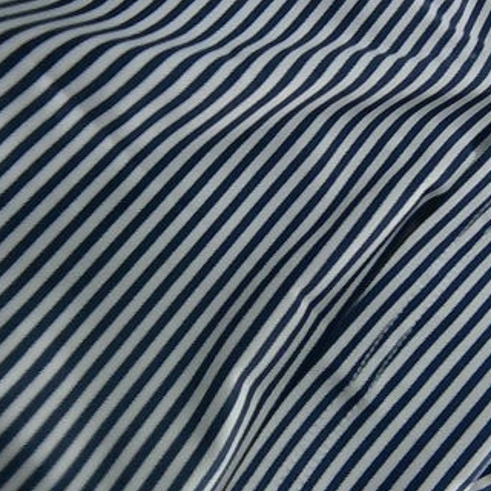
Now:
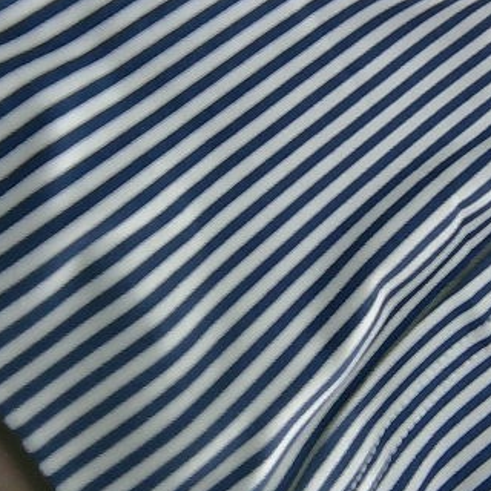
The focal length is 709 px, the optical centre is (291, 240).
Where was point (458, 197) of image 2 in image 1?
[297, 287]
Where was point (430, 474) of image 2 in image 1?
out of view
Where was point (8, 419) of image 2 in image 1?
out of view
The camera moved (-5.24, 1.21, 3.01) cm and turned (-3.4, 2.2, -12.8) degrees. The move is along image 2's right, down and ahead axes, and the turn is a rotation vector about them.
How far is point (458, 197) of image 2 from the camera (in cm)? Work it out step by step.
In image 1: (297, 287)
Lens distortion: small
With the camera's turn undone = (297, 287) rotated by (3.4, -2.2, 12.8) degrees = (264, 242)
Parallax in x = 264 − 458 = -194 px
Pixels from centre = 264 − 291 = -27 px
Depth = (focal length × move right − pixels from centre × move ahead) ÷ parallax = (709 × (-5.24) − (-27) × 3.01) ÷ (-194) = (-3715.16 − (-81.27)) ÷ (-194) = -3633.89 ÷ (-194) = 18.7 cm
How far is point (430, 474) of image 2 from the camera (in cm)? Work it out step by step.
In image 1: out of view, so can't triangulate
Estimated depth ≈ 18.6 cm
